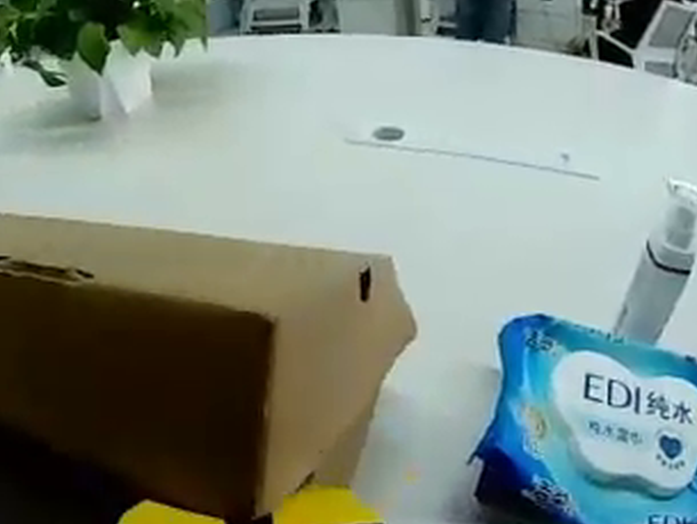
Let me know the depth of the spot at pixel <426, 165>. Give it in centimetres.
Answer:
about 50.1 cm
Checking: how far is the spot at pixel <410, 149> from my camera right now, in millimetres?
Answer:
about 532 mm
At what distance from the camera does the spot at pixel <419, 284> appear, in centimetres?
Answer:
about 35.2 cm
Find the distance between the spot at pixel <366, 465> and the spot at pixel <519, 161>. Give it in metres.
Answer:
about 0.392 m
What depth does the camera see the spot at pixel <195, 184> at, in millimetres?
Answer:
about 488 mm
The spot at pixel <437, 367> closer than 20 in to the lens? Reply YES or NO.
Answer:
YES
